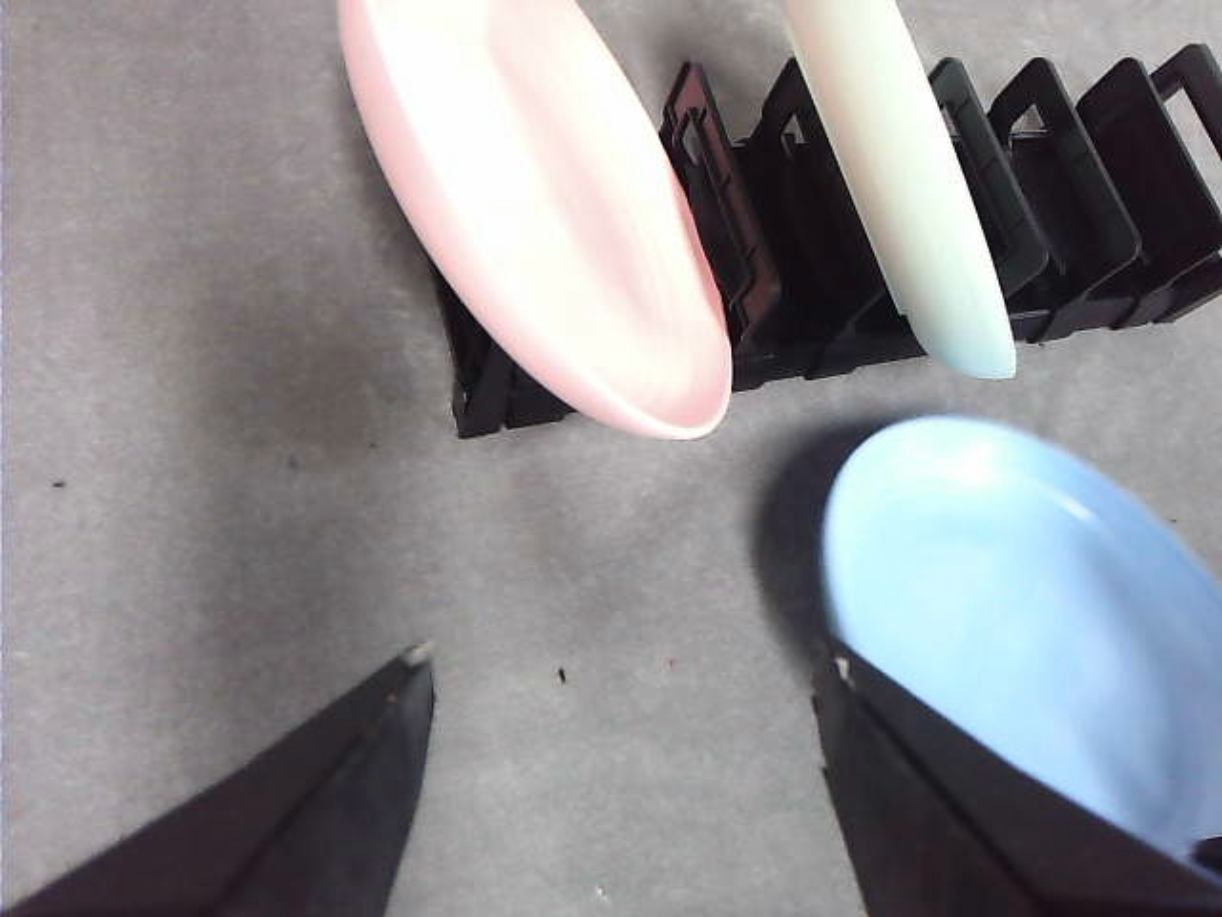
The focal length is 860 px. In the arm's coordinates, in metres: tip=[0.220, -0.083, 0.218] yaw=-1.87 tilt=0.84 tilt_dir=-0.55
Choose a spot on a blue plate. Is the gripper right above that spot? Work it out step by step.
Blue plate: pixel (999, 577)
Going straight down, the gripper lands at: (476, 792)
Error right in the picture: about 0.226 m
Error up in the picture: about 0.093 m
Picture right, in the arm's axes = (cos(yaw), sin(yaw)) = (cos(-1.87), sin(-1.87)) = (-0.295, -0.956)
Picture up, in the arm's axes = (-sin(yaw), cos(yaw)) = (0.956, -0.295)
Move = error right * picture right + error up * picture up = 0.226 * (-0.295, -0.956) + 0.093 * (0.956, -0.295) = (0.022, -0.243) m
Target = tip + move = (0.220, -0.083) + (0.022, -0.243) = (0.242, -0.326) m
Distance to move = sqrt(0.022^2 + (-0.243)^2) = 0.244 m
Lined up (within 0.02 m)? 0.244 >= 0.02, so no
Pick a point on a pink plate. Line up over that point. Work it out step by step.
Pink plate: pixel (520, 151)
Going straight down, the gripper lands at: (476, 792)
Error right in the picture: about -0.010 m (measured parallel to the ground, though from here the point appears right of the landing spot)
Error up in the picture: about 0.181 m
Picture right, in the arm's axes = (cos(yaw), sin(yaw)) = (cos(-1.87), sin(-1.87)) = (-0.295, -0.956)
Picture up, in the arm's axes = (-sin(yaw), cos(yaw)) = (0.956, -0.295)
Move = error right * picture right + error up * picture up = -0.010 * (-0.295, -0.956) + 0.181 * (0.956, -0.295) = (0.176, -0.044) m
Target = tip + move = (0.220, -0.083) + (0.176, -0.044) = (0.396, -0.127) m
Distance to move = sqrt(0.176^2 + (-0.044)^2) = 0.181 m
Lined up before the move (within 0.02 m)? 0.181 >= 0.02, so no
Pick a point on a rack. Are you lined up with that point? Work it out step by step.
Rack: pixel (1096, 209)
Going straight down, the gripper lands at: (476, 792)
Error right in the picture: about 0.251 m
Error up in the picture: about 0.242 m
Picture right, in the arm's axes = (cos(yaw), sin(yaw)) = (cos(-1.87), sin(-1.87)) = (-0.295, -0.956)
Picture up, in the arm's axes = (-sin(yaw), cos(yaw)) = (0.956, -0.295)
Move = error right * picture right + error up * picture up = 0.251 * (-0.295, -0.956) + 0.242 * (0.956, -0.295) = (0.157, -0.311) m
Target = tip + move = (0.220, -0.083) + (0.157, -0.311) = (0.377, -0.394) m
Distance to move = sqrt(0.157^2 + (-0.311)^2) = 0.348 m
Lined up (within 0.02 m)? 0.348 >= 0.02, so no
